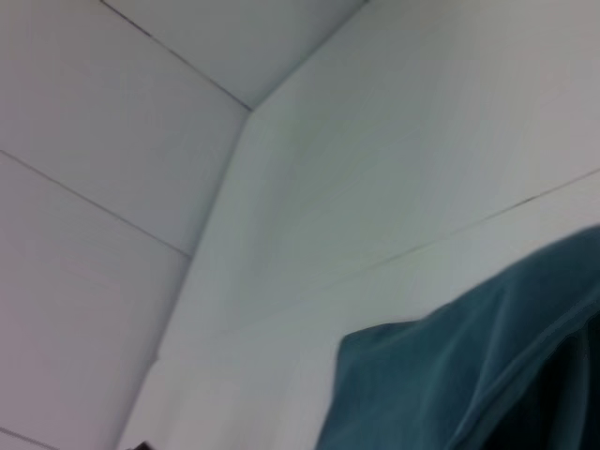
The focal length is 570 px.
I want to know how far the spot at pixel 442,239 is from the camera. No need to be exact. 48 centimeters
